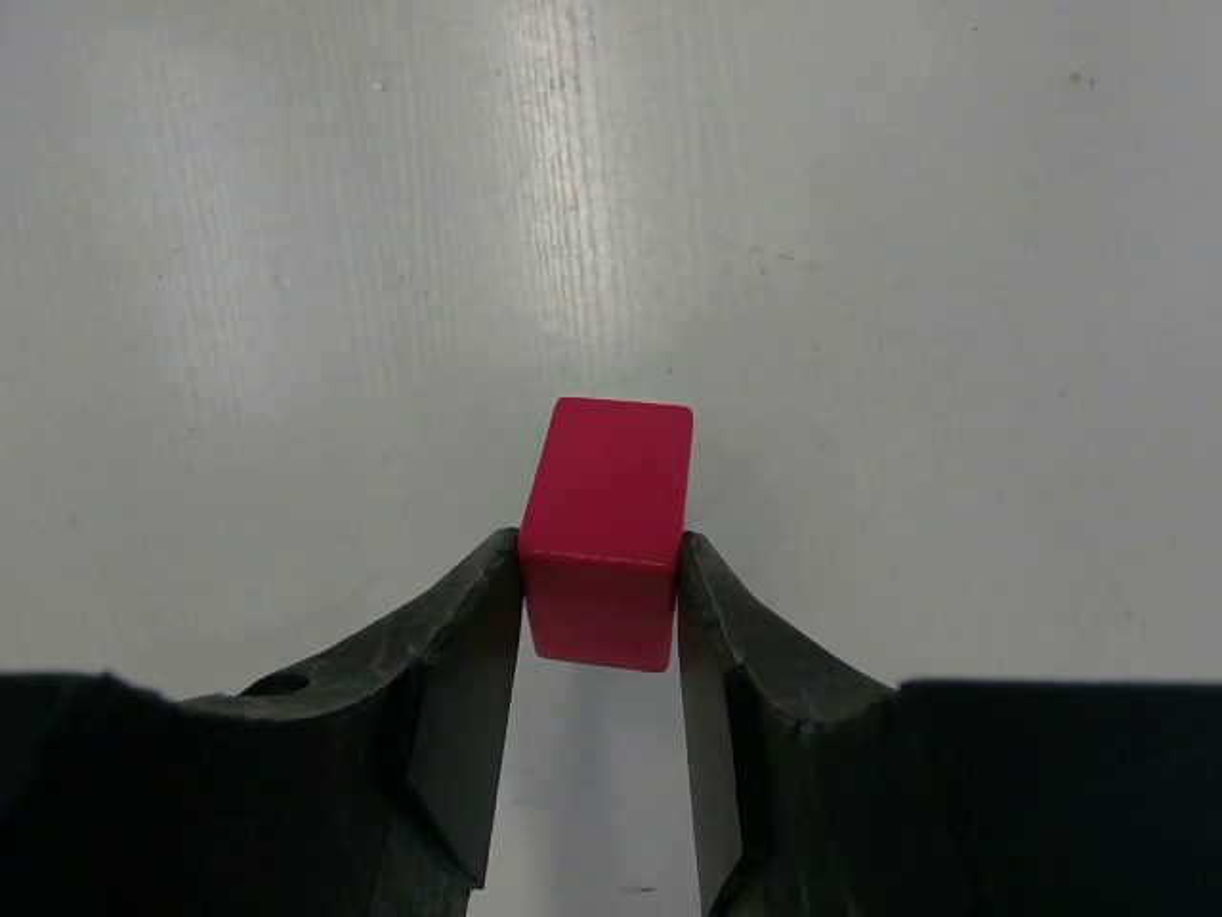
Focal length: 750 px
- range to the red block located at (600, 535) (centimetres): 13.7
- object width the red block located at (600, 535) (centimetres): 3.0
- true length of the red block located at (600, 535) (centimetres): 5.5
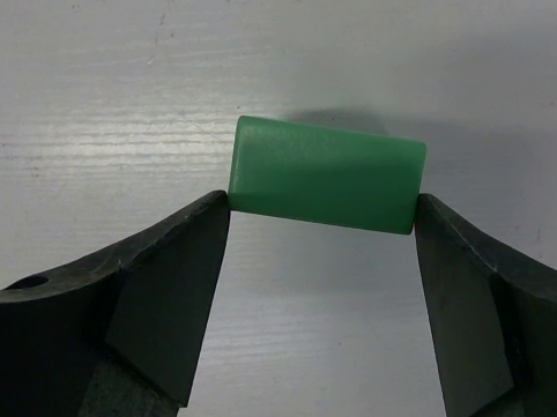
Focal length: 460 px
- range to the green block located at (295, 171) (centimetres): 14.3
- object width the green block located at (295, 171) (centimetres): 3.0
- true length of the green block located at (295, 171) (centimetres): 6.0
